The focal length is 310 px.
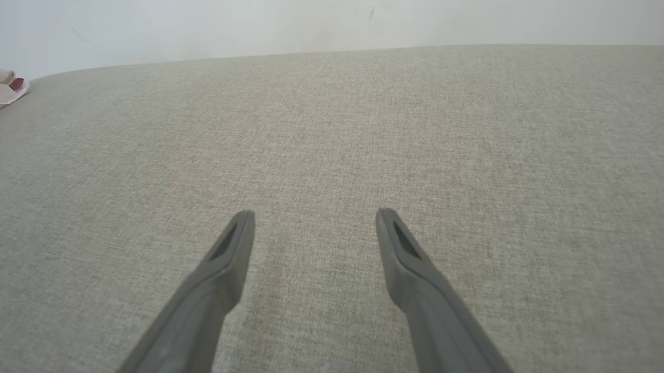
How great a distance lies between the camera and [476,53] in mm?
276

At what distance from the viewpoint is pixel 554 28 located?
1.398 ft

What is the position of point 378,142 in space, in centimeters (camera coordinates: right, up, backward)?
(2.7, 2.5, -17.9)

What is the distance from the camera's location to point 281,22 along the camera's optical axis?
0.507 m

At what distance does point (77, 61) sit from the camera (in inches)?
25.29

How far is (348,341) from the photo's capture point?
0.102 m

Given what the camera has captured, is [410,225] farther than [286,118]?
No

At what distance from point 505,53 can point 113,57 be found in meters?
0.704

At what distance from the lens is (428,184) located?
0.489 feet

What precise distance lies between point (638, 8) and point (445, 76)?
370mm

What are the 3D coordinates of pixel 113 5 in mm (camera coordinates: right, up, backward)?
(-394, 328, -551)

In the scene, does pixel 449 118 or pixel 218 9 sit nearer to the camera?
pixel 449 118

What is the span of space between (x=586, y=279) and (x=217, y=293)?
126 millimetres

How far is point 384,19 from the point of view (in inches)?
18.58

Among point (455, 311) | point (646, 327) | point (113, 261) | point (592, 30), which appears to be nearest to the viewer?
point (455, 311)

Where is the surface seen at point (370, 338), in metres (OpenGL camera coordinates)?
(0.014, -0.053, -0.102)

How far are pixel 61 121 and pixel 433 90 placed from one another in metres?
0.313

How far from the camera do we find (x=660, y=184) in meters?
0.133

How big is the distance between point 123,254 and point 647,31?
62.3 cm

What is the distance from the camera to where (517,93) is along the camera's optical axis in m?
0.205

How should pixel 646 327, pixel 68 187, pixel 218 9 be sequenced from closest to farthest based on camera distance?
pixel 646 327 → pixel 68 187 → pixel 218 9

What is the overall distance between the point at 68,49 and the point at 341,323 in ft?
2.743
